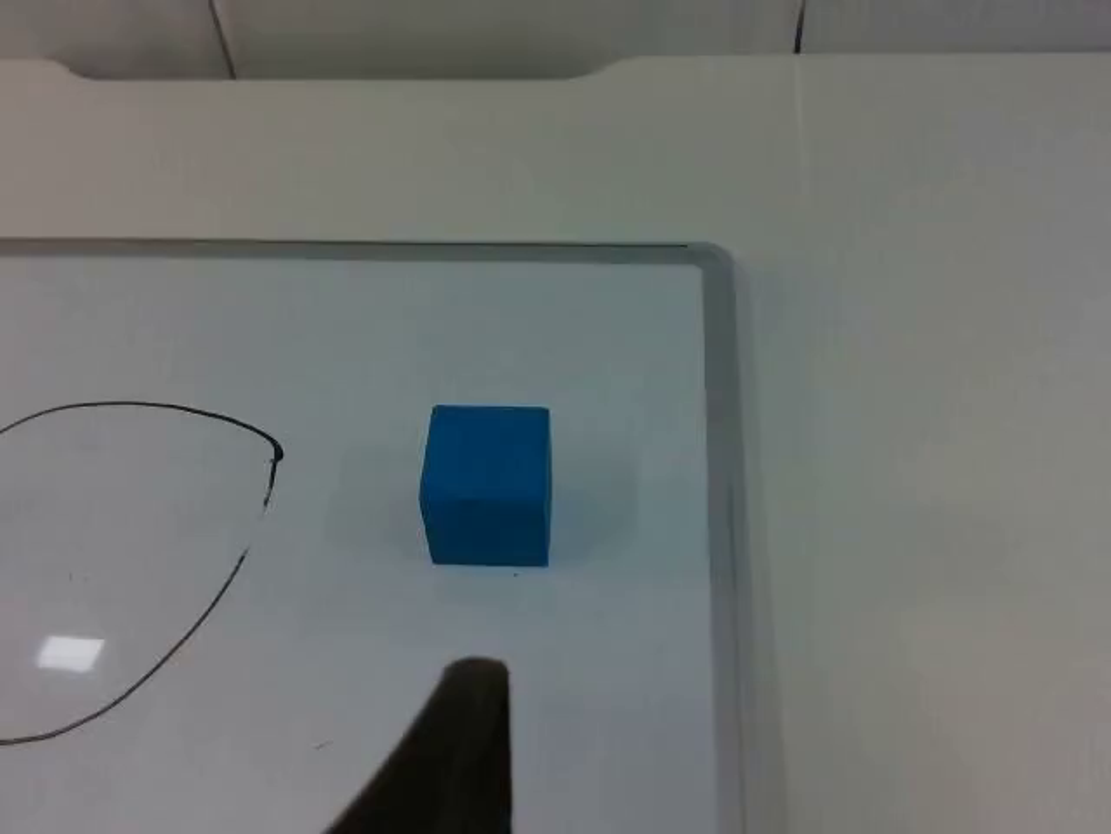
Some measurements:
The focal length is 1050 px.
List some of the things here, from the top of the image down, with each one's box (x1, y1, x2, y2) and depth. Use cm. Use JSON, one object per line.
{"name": "whiteboard", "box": [0, 247, 740, 834], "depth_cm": 47.0}
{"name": "blue cube", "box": [420, 405, 552, 566], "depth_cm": 41.9}

